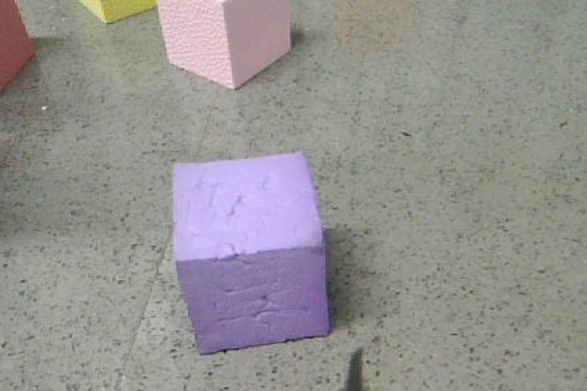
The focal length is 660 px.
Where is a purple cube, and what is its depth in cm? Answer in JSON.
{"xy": [251, 252], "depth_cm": 25.2}
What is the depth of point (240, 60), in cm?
42.7
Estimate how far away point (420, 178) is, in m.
0.369
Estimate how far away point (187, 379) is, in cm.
28.3
